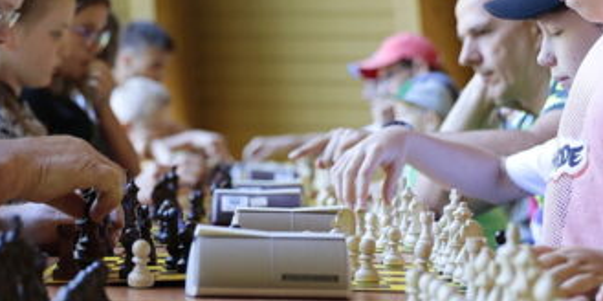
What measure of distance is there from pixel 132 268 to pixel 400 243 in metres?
0.87

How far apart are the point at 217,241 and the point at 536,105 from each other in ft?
8.86

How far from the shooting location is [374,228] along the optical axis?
359cm

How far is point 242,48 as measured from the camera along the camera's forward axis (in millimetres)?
10895

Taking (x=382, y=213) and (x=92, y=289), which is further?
(x=382, y=213)

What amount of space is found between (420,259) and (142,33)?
5278 mm

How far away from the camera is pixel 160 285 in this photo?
8.48 feet

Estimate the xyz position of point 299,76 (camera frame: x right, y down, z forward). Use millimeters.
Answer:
(-17, -632, 10884)

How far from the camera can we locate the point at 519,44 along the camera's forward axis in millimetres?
4646

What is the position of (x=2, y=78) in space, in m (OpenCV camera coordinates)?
(-1.04, -0.25, 4.37)

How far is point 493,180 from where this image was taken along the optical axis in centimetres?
343

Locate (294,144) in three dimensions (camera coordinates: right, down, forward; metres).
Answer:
(-0.04, -0.03, 6.47)

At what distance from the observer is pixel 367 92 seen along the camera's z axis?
7447mm

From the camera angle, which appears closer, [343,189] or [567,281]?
[567,281]

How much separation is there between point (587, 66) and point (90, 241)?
1100 mm

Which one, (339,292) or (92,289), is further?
(339,292)

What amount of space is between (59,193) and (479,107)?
293cm

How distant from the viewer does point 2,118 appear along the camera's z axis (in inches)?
161

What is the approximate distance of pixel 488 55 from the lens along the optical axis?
4652 millimetres

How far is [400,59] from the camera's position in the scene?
275 inches

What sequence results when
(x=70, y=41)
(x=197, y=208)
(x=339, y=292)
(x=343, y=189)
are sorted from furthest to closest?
(x=70, y=41) → (x=197, y=208) → (x=343, y=189) → (x=339, y=292)

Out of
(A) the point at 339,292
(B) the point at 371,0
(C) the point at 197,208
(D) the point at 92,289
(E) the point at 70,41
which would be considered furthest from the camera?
(B) the point at 371,0

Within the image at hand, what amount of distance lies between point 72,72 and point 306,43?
5224 mm
